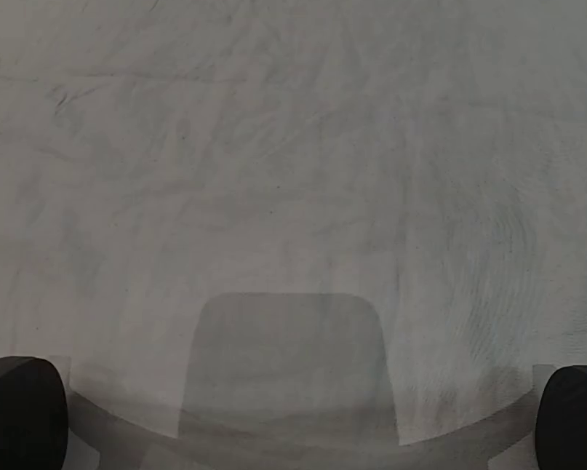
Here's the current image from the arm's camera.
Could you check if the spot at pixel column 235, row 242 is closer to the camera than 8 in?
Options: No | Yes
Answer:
Yes
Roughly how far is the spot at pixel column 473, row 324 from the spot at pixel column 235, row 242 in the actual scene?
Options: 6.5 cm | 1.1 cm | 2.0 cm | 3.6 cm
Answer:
6.5 cm
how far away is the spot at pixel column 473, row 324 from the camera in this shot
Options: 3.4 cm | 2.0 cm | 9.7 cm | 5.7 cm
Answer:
9.7 cm
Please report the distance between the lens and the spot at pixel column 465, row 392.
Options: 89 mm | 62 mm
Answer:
89 mm
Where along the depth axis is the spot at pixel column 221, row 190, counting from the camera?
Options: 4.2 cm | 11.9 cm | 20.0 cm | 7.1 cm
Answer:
11.9 cm
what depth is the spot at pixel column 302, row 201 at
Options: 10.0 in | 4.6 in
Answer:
4.6 in
